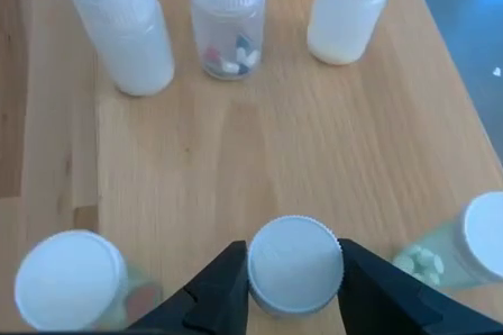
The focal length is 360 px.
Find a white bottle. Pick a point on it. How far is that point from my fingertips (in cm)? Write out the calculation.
Where the fingertips would meet: at (296, 254), depth ≈ 10.9 cm
White bottle: at (347, 10), depth ≈ 16.4 cm
Forward = object depth - fingertip depth = 16.4 - 10.9 = 5.5 cm
Right of the fingertips ≈ 2.9 cm
Down from the fingertips ≈ -10.1 cm
Straight-line distance = √(forward² + right² + down²) = √(5.5² + 2.9² + (-10.1)²) = 11.9 cm
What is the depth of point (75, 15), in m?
0.394
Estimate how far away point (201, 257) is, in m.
0.158
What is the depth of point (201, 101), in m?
0.187
